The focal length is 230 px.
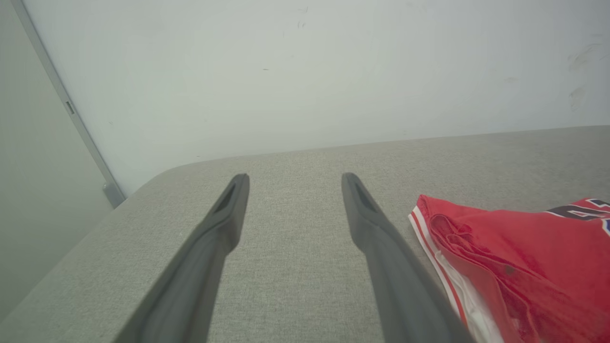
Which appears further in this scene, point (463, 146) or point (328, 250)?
point (463, 146)

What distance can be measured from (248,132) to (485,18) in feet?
2.25

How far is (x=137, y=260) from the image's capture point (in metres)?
0.29

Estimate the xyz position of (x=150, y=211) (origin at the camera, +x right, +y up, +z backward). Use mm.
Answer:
(-260, -79, -386)

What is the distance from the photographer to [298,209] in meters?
0.32

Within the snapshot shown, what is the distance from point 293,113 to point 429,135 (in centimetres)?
40.7

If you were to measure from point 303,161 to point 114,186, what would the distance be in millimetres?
791

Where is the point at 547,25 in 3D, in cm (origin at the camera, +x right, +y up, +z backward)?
(60.6, 34.9, -53.8)

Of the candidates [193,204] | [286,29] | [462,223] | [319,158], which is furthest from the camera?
[286,29]

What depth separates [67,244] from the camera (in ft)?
2.13

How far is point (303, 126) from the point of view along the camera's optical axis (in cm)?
69.0

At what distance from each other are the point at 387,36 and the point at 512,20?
30.8cm

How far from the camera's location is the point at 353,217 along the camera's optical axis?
0.09m

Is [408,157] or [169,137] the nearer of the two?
[408,157]

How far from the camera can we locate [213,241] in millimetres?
75

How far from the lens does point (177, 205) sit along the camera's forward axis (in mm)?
384

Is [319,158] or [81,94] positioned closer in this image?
[319,158]

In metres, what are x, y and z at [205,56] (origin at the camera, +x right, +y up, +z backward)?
(-0.265, 0.287, -0.610)

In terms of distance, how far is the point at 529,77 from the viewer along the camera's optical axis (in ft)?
1.97

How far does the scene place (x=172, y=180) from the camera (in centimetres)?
48.0

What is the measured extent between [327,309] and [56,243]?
0.84 m

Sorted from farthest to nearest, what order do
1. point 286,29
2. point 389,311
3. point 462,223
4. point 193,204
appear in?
1. point 286,29
2. point 193,204
3. point 462,223
4. point 389,311

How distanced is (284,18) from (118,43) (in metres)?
0.45
